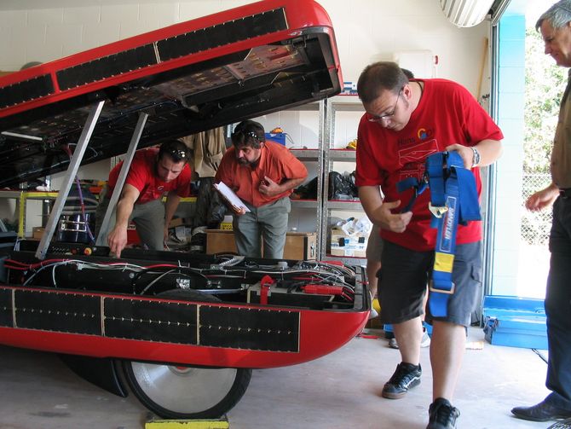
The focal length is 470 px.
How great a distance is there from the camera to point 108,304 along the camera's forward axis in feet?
6.18

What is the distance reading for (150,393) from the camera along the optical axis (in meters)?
2.05

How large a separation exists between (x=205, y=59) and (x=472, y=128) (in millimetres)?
1151

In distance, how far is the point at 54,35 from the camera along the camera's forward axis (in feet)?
19.5

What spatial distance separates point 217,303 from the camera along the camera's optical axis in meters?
1.84

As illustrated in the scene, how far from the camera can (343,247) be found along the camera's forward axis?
4.59 m

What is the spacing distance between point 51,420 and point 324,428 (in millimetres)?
1196

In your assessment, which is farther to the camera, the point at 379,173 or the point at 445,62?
the point at 445,62

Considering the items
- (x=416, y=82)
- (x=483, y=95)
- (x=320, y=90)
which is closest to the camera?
(x=416, y=82)

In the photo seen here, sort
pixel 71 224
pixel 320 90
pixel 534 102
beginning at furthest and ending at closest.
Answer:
pixel 534 102
pixel 71 224
pixel 320 90

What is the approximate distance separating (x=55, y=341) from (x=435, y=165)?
1.70m

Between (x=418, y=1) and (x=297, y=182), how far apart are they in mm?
2917

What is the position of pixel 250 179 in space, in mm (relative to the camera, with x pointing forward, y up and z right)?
(3562, 265, -261)

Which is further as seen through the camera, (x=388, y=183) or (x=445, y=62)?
(x=445, y=62)

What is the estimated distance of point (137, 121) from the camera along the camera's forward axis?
270 cm

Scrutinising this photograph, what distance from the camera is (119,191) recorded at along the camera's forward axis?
2920 millimetres

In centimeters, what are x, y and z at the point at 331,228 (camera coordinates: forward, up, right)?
(471, -14, 46)

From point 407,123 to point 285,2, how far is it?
0.77 meters

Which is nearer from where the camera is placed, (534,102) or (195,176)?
(195,176)

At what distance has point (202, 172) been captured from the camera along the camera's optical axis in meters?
4.92

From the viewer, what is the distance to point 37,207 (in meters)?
6.32

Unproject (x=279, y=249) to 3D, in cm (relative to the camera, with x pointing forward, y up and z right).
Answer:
(373, -28, -5)

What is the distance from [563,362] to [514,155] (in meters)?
2.51
